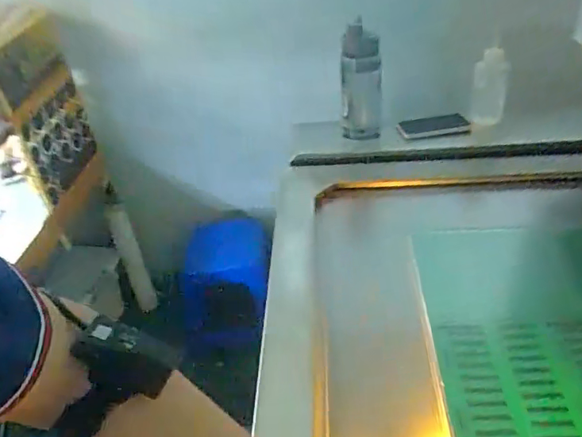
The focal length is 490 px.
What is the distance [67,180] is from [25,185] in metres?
0.132

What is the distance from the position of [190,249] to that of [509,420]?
1440 mm

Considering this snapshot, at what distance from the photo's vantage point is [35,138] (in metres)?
1.375

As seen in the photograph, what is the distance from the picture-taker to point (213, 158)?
1.622m

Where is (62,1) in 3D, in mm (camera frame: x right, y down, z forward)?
(-550, -526, 1217)

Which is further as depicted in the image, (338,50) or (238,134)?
(238,134)

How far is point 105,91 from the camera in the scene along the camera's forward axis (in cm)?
148.2

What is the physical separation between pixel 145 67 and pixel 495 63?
0.912m

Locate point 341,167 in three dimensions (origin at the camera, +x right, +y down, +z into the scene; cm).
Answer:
(10.7, -10.8, 101.3)

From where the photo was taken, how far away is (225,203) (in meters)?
1.769

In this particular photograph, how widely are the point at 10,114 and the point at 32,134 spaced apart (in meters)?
0.072

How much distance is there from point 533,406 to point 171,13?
3.395 ft

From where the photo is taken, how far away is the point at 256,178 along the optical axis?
1.650m

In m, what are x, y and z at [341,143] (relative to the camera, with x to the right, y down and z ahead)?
(0.114, -0.167, 1.079)

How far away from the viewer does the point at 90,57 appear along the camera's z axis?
137.2 cm

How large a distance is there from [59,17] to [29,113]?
0.968ft

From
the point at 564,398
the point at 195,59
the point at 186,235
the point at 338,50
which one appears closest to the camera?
the point at 564,398

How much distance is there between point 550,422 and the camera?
574 mm

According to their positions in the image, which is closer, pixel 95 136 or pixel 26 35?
pixel 26 35

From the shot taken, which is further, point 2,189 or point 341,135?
point 2,189

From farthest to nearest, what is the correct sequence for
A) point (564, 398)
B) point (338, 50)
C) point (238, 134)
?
point (238, 134) → point (338, 50) → point (564, 398)

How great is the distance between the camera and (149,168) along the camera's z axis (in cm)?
174.2

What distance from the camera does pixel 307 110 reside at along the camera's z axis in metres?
1.281
